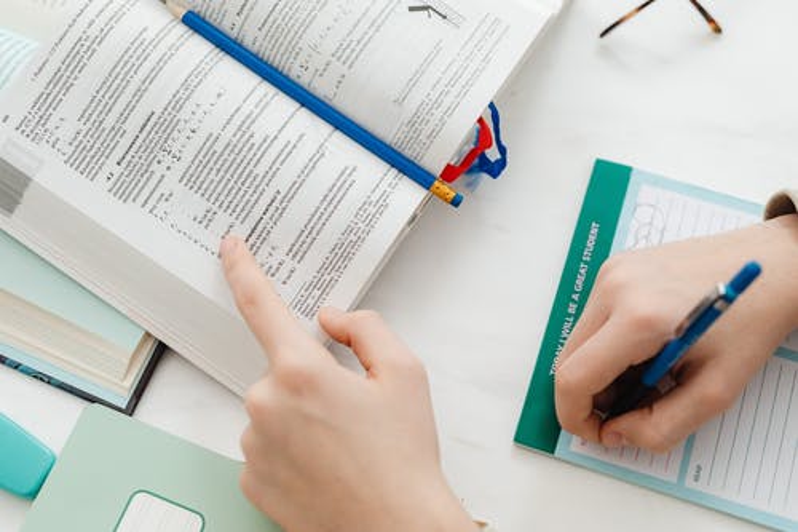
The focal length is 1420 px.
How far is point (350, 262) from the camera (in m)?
0.85
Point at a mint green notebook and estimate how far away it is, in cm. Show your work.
Position in the image: (141, 483)
Edge pixels: (51, 473), (278, 528)
Span in pixels = √((278 − 51)² + (528 − 473)²) = 234 px
True span ≈ 13.7 cm
Depth = focal length × true span ÷ span in pixels = 1420 × 13.7 ÷ 234 = 83.1 cm
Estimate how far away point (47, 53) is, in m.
0.85
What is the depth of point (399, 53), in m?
0.86
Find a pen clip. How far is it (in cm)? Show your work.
Position in the image: (703, 307)
Edge pixels: (675, 334), (725, 285)
Span in pixels = √((725 − 675)² + (334 − 285)²) = 70 px
True span ≈ 3.4 cm
Depth = focal length × true span ÷ span in pixels = 1420 × 3.4 ÷ 70 = 69.0 cm
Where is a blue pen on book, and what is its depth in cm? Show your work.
Position in the image: (687, 337)
Edge pixels: (610, 417), (755, 262)
Span in pixels = √((755 − 610)² + (417 − 262)²) = 212 px
True span ≈ 10.8 cm
Depth = focal length × true span ÷ span in pixels = 1420 × 10.8 ÷ 212 = 72.3 cm
